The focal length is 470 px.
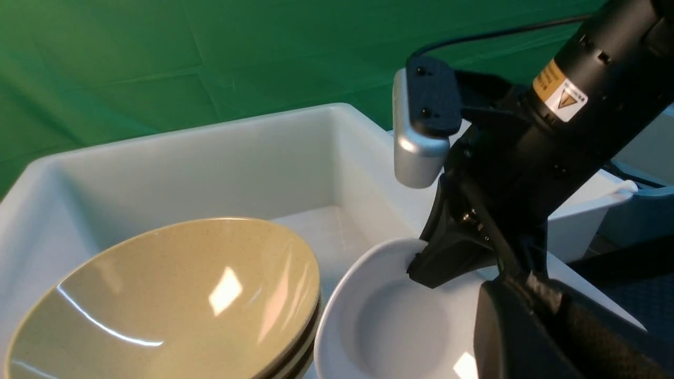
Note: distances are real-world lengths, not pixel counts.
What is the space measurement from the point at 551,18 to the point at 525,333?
0.759m

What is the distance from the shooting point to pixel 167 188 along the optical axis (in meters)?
0.632

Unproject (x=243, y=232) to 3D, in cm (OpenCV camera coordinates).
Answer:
(-8.9, 3.5, 44.5)

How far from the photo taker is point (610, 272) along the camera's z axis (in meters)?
0.506

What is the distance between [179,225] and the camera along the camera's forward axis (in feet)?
1.445

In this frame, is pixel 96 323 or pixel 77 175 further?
pixel 77 175

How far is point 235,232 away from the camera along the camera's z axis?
0.446 metres

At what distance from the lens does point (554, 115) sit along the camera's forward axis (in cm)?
23.0

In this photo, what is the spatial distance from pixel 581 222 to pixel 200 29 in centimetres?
50.4

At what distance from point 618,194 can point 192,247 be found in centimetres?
40.8

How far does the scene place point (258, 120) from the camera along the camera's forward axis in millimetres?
643

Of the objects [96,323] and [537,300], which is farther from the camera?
[96,323]

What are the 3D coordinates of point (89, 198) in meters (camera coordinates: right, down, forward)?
(-0.319, 0.003, 0.612)

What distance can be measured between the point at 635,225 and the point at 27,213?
620 mm

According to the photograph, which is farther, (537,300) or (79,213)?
(79,213)

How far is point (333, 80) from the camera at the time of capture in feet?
2.269

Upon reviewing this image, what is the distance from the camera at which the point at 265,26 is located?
2.086 feet

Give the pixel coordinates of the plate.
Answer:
(399, 326)
